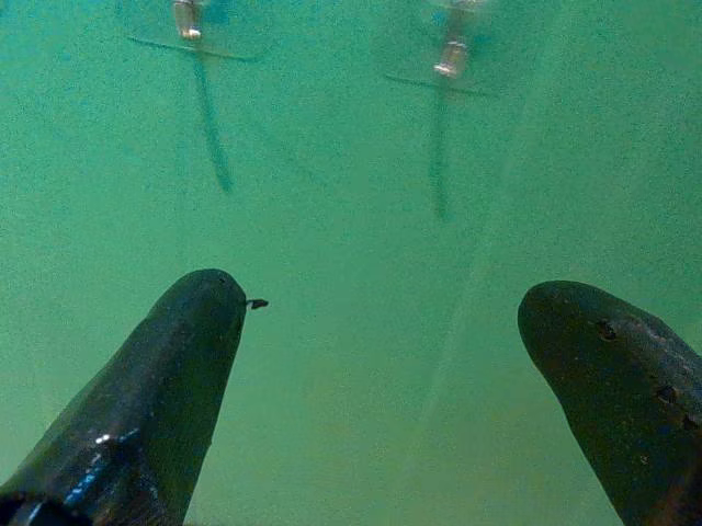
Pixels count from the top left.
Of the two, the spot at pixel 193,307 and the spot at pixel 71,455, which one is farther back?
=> the spot at pixel 193,307
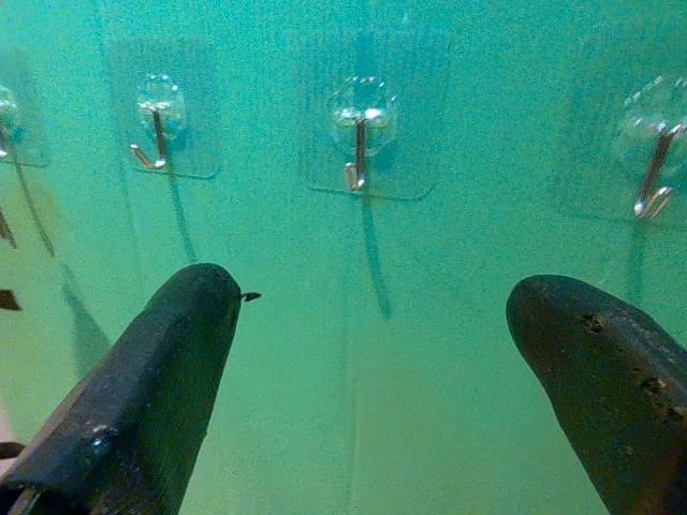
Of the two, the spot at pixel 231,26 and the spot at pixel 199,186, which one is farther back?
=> the spot at pixel 199,186
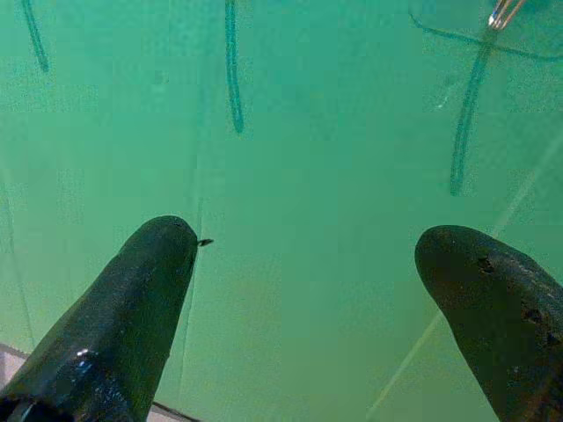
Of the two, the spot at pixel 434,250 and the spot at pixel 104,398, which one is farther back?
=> the spot at pixel 434,250
